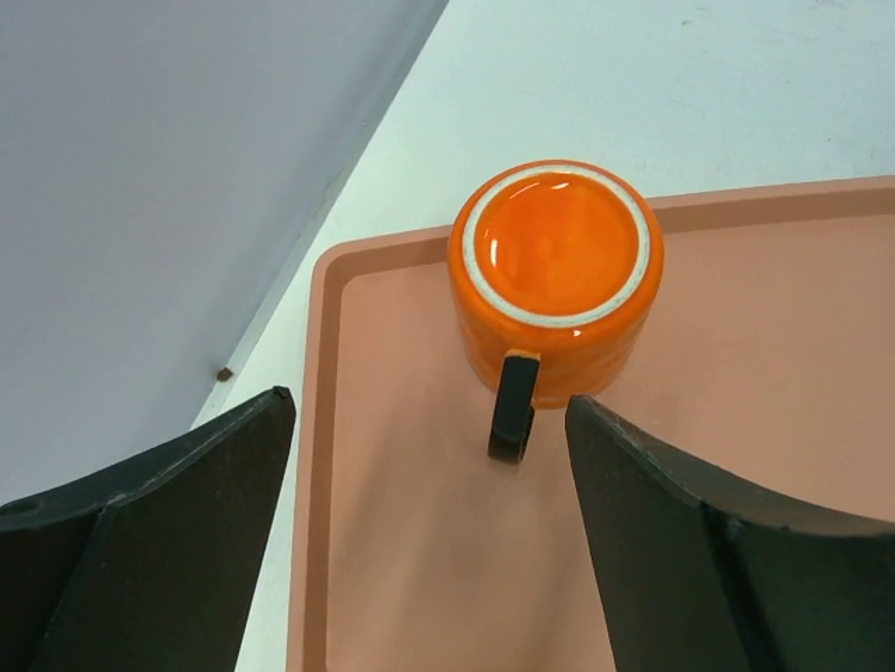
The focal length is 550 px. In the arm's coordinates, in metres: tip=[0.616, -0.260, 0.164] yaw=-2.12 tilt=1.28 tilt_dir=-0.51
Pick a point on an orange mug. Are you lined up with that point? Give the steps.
Orange mug: at (557, 251)
Going straight down, the gripper lands at: (471, 479)
Offset right in the picture ≈ 0.042 m
Offset up in the picture ≈ 0.071 m
Picture right, in the arm's axes = (cos(yaw), sin(yaw)) = (cos(-2.12), sin(-2.12)) = (-0.522, -0.853)
Picture up, in the arm's axes = (-sin(yaw), cos(yaw)) = (0.853, -0.522)
Move = offset right × picture right + offset up × picture up = 0.042 × (-0.522, -0.853) + 0.071 × (0.853, -0.522) = (0.039, -0.073) m
Target = tip + move = (0.616, -0.260) + (0.039, -0.073) = (0.655, -0.333) m
Length of the move = √(0.039² + (-0.073)²) = 0.083 m
Lined up (within 0.02 m)? 0.083 ≥ 0.02, so no
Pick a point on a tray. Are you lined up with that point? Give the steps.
Tray: at (439, 559)
Going straight down, the gripper lands at: (471, 479)
Offset right in the picture ≈ -0.015 m
Offset up in the picture ≈ -0.036 m
Picture right, in the arm's axes = (cos(yaw), sin(yaw)) = (cos(-2.12), sin(-2.12)) = (-0.522, -0.853)
Picture up, in the arm's axes = (-sin(yaw), cos(yaw)) = (0.853, -0.522)
Move = offset right × picture right + offset up × picture up = -0.015 × (-0.522, -0.853) + (-0.036) × (0.853, -0.522) = (-0.023, 0.032) m
Target = tip + move = (0.616, -0.260) + (-0.023, 0.032) = (0.593, -0.228) m
Length of the move = √((-0.023)² + 0.032²) = 0.039 m
Lined up (within 0.02 m)? 0.039 ≥ 0.02, so no
